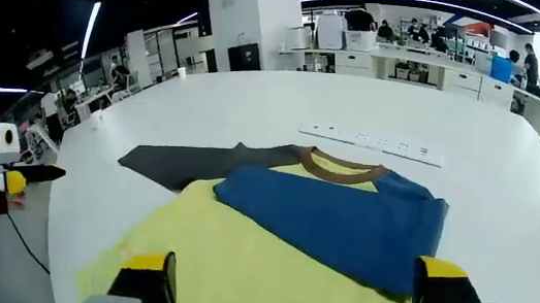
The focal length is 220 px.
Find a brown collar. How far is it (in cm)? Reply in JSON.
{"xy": [311, 165], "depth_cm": 34.4}
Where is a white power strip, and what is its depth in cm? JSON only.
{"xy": [407, 148], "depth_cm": 37.3}
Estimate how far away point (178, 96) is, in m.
0.900
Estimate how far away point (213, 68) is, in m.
3.171
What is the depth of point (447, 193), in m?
0.262
